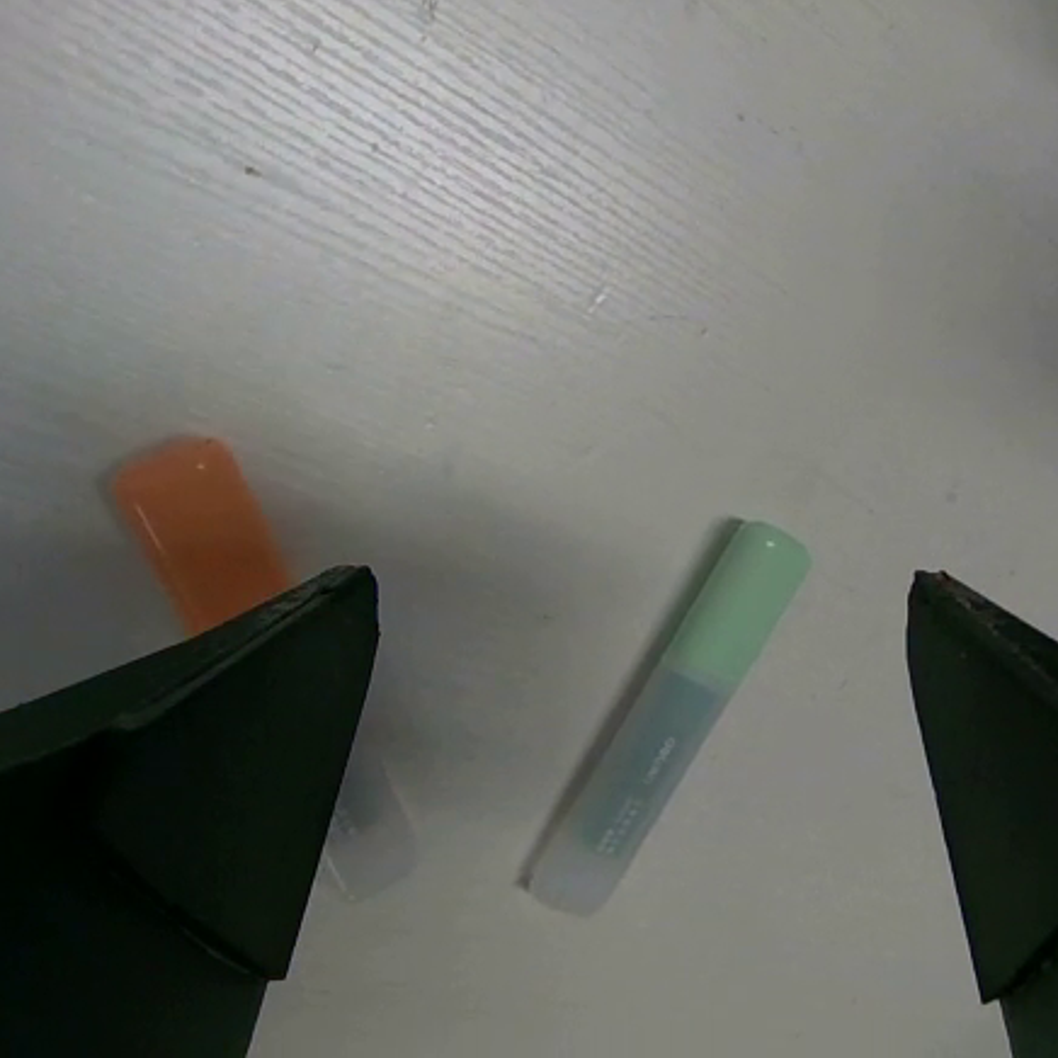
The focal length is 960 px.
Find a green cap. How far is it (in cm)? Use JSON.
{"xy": [724, 632], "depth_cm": 25.2}
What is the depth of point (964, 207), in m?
0.276
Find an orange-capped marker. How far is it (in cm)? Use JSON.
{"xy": [185, 498], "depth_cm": 19.2}
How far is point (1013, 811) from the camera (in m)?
0.103
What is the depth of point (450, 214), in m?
0.213
